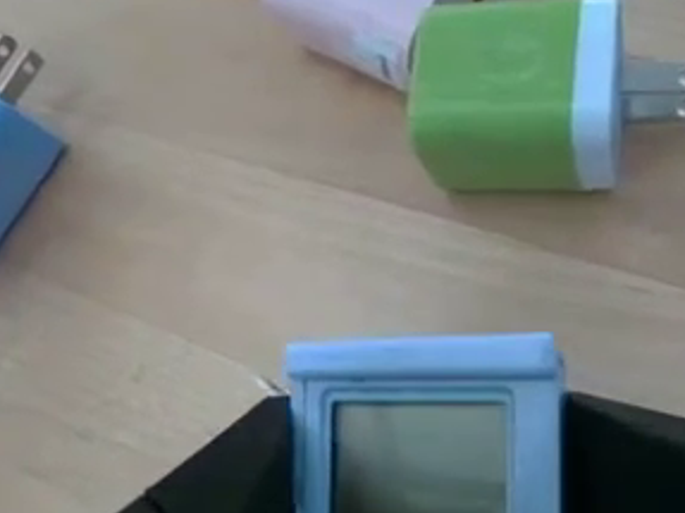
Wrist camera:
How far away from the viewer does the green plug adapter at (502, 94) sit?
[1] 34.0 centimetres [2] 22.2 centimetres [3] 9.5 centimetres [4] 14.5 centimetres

4

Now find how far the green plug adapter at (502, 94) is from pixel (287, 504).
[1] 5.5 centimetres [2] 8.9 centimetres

2

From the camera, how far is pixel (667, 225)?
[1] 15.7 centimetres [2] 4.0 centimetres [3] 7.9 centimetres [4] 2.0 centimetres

1

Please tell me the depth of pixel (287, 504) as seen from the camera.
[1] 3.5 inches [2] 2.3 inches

1

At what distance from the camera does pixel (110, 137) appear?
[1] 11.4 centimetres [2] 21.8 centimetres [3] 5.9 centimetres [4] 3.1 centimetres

2

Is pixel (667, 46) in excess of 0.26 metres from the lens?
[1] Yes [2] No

2

